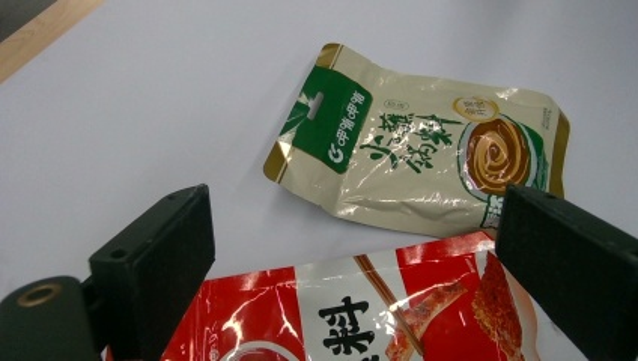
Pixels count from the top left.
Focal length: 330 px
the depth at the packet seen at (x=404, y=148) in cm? 21.2 centimeters from the camera.
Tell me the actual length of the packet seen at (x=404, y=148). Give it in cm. 17.4 centimeters, roughly.
